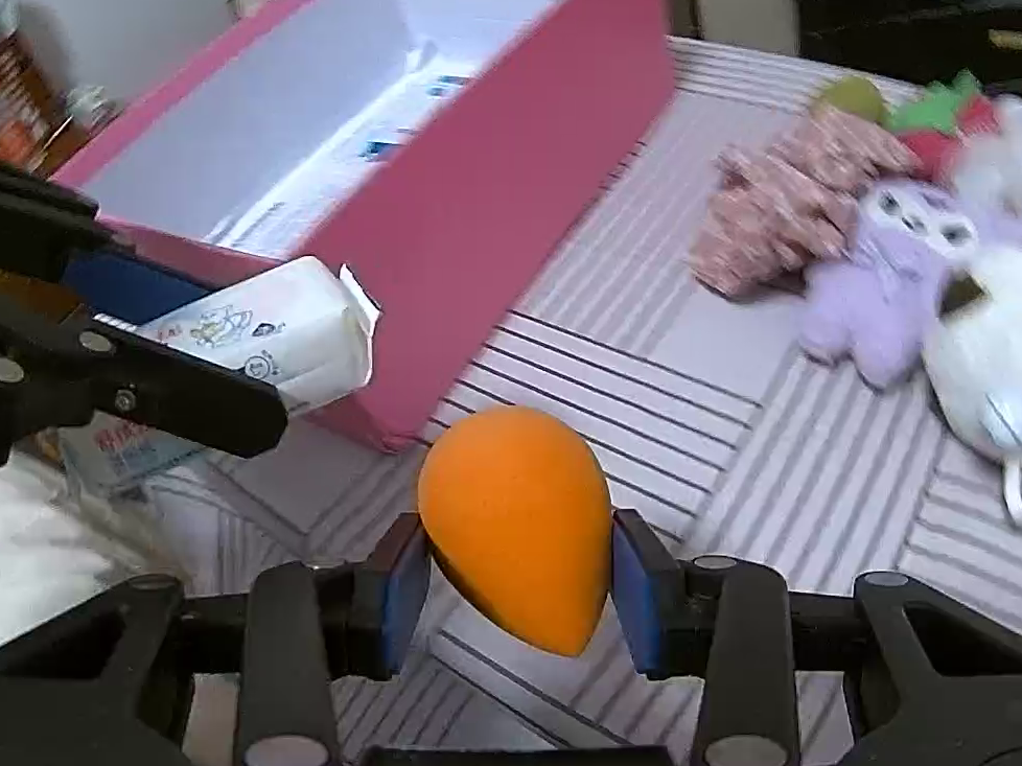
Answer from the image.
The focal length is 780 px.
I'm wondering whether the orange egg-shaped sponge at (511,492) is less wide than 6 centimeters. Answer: yes
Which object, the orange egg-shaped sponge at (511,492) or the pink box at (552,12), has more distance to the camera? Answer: Ranking the orange egg-shaped sponge at (511,492) and the pink box at (552,12) by depth, the farther comes out as the pink box.
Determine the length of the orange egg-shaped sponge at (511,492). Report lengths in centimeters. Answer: The longest visible dimension of the orange egg-shaped sponge at (511,492) is 5.1 centimeters.
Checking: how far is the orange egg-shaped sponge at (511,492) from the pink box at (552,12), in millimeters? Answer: Going straight from the orange egg-shaped sponge at (511,492) to the pink box at (552,12) covers 235 millimeters.
